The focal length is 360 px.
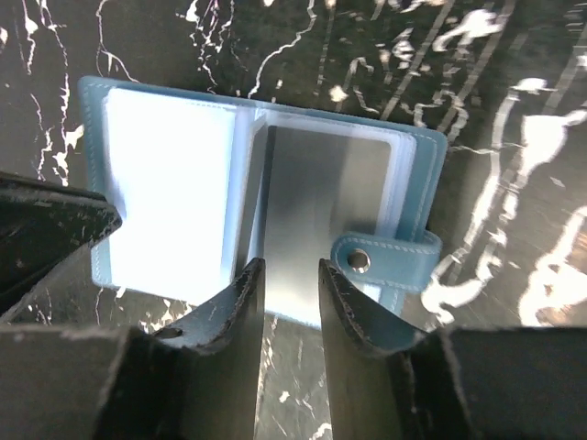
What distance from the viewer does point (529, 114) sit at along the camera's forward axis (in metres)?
0.133

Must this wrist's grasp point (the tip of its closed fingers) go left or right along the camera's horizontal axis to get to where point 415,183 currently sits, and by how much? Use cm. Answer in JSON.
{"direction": "right", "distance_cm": 4.9}

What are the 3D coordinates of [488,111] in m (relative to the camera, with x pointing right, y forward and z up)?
(0.074, 0.137, 0.043)

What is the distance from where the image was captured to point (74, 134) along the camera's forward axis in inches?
7.84

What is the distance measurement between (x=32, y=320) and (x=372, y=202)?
0.259 m

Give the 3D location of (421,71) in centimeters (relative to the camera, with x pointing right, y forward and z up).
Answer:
(4.9, 14.0, 6.0)

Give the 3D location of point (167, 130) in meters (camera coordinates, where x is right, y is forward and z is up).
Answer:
(-0.053, 0.147, 0.038)

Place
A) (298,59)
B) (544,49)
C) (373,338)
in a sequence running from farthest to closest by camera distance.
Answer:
(298,59)
(544,49)
(373,338)

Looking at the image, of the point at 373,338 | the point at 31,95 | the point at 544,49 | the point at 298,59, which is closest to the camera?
the point at 373,338

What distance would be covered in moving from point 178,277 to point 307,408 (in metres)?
0.107

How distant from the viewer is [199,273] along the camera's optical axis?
0.167 metres

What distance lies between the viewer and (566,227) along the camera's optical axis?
0.140 metres

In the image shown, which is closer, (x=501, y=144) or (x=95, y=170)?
(x=501, y=144)

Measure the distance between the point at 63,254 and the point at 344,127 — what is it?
124 millimetres

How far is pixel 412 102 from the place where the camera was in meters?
0.144

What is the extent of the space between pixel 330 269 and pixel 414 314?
6.4cm

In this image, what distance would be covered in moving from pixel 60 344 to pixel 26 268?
0.404 feet

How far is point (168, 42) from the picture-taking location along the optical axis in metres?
0.168

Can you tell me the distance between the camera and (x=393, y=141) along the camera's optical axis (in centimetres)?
14.4

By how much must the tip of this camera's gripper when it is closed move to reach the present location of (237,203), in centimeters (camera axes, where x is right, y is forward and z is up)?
(-2.4, 0.4, 2.8)

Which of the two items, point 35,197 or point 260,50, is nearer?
point 35,197

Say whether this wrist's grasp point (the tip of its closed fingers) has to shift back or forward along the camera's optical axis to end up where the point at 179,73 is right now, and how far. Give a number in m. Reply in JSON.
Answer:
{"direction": "forward", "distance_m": 0.021}

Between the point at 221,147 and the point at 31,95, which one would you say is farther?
the point at 31,95

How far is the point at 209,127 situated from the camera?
0.479 ft

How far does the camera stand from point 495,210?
14.6 cm

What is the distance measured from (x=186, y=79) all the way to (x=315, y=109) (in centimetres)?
6.5

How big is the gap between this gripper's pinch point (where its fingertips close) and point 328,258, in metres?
0.024
